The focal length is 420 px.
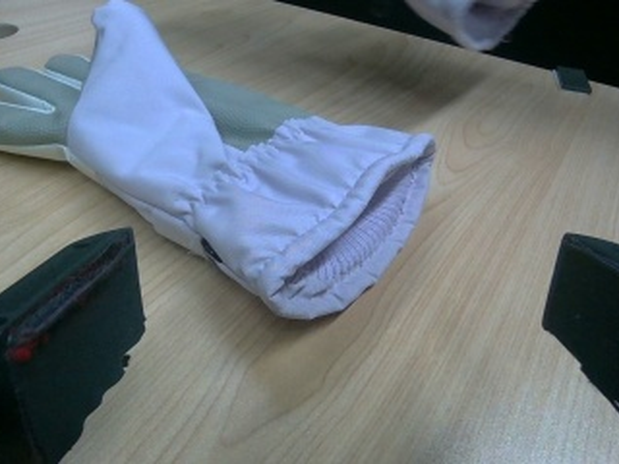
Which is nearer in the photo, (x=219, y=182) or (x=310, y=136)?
(x=219, y=182)

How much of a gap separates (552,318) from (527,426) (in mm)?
56

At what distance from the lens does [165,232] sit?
165 millimetres

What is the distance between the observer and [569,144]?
0.256 metres

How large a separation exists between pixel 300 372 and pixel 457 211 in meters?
0.113

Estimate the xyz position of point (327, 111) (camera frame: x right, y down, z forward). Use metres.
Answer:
(0.012, -0.078, 0.271)

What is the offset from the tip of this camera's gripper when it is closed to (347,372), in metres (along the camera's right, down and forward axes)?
(0.004, 0.038, 0.022)

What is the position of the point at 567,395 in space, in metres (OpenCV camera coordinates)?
(0.082, 0.052, 0.134)

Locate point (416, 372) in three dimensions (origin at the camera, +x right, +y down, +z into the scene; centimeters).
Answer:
(3.5, 4.6, 13.7)

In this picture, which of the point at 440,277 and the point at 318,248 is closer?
the point at 318,248

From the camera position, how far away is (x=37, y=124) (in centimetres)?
19.3

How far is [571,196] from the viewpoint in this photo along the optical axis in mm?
215

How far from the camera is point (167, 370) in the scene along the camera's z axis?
13.2 centimetres

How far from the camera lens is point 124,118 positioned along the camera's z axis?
0.179 m

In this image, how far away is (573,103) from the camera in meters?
0.299

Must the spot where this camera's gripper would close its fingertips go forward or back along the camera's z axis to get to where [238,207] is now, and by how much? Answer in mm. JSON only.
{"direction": "forward", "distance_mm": 29}

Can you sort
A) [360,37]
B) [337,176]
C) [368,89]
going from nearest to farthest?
[337,176]
[368,89]
[360,37]

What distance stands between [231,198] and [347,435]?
0.085m

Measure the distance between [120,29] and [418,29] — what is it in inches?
11.78

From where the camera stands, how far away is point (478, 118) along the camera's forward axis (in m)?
0.274

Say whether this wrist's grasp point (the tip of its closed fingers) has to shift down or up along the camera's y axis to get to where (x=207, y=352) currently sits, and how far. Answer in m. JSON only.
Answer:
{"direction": "down", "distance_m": 0.032}

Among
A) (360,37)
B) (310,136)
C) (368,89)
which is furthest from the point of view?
(360,37)

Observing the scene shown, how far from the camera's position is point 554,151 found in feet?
0.815

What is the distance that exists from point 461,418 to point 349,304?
0.051m

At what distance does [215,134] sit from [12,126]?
0.105 m

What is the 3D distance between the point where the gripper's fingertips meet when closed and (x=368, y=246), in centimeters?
4.5

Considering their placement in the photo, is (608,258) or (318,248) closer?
(608,258)
